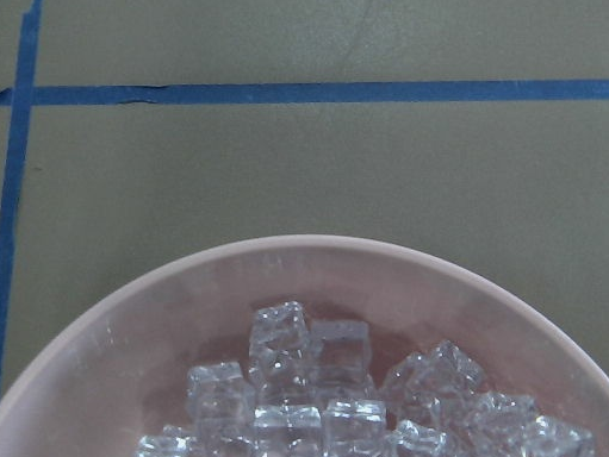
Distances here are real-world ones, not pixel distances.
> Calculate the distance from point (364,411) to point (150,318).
~8.6 centimeters
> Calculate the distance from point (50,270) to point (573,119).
~26.0 centimeters
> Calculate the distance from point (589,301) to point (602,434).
~10.7 centimeters
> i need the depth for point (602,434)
~15.6 centimeters
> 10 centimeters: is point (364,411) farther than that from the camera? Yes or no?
yes
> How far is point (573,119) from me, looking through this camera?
~26.6 centimeters
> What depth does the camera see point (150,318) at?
~17.1 centimeters
